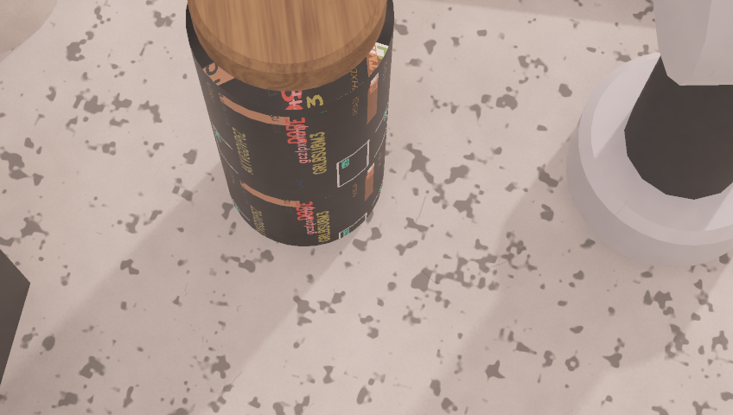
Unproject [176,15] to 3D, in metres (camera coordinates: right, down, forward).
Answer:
(-0.079, -0.079, 0.498)

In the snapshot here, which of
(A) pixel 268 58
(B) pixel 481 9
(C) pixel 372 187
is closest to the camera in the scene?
(A) pixel 268 58

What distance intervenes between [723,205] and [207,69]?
201 millimetres

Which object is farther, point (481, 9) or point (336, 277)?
point (481, 9)

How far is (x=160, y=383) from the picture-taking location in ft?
1.463

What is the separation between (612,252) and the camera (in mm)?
465

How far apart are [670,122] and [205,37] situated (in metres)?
0.160

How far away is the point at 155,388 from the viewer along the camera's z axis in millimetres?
445

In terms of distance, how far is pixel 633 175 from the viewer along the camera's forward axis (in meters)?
0.439

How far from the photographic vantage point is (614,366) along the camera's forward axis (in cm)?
45.0

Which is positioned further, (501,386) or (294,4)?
(501,386)

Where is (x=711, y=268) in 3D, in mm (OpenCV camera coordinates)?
(133, 24, 464)

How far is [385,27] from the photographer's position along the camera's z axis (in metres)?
0.348

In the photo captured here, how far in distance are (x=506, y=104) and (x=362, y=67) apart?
15.5 cm

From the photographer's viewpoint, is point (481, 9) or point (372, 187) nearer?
point (372, 187)

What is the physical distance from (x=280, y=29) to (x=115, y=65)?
0.182 meters

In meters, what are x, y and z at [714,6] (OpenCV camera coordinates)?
(0.089, -0.051, 0.306)

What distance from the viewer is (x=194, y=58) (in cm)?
34.8

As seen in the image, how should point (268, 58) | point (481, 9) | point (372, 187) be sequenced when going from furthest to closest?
point (481, 9) → point (372, 187) → point (268, 58)

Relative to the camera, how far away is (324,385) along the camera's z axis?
0.446 meters

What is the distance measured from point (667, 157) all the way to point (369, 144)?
0.105 metres

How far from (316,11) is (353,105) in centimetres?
3.5

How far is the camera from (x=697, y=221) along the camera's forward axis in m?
0.433
